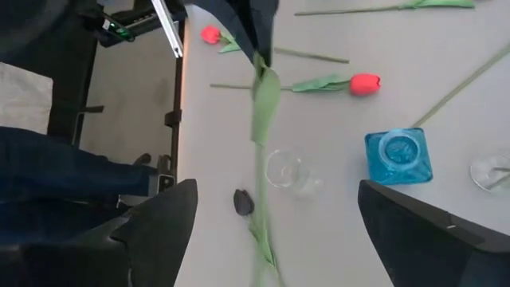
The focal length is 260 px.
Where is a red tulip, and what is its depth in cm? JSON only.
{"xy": [363, 86], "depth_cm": 40.5}
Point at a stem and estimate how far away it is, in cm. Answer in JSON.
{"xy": [279, 50], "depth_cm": 51.2}
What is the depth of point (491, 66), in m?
0.37
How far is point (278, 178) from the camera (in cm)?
30.9
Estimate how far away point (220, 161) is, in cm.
50.4
